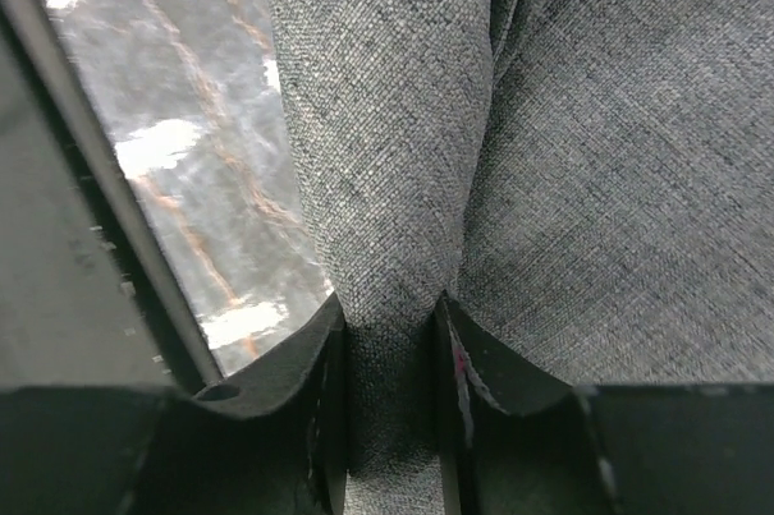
distance gripper fingertips→the cloth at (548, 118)?
a) 3.2cm b) 6.7cm
Answer:
b) 6.7cm
